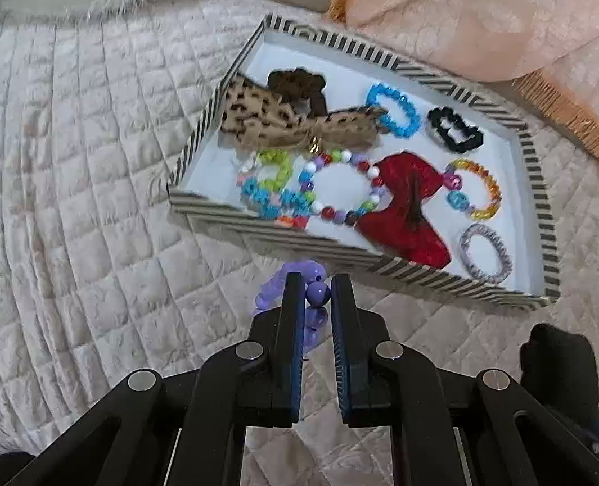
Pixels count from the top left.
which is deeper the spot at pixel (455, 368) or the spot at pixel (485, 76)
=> the spot at pixel (485, 76)
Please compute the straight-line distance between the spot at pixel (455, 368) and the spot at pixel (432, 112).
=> 25.4 centimetres
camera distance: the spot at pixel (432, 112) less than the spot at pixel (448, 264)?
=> no
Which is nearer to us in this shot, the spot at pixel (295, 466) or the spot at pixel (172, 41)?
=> the spot at pixel (295, 466)
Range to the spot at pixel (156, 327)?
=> 20.1 centimetres
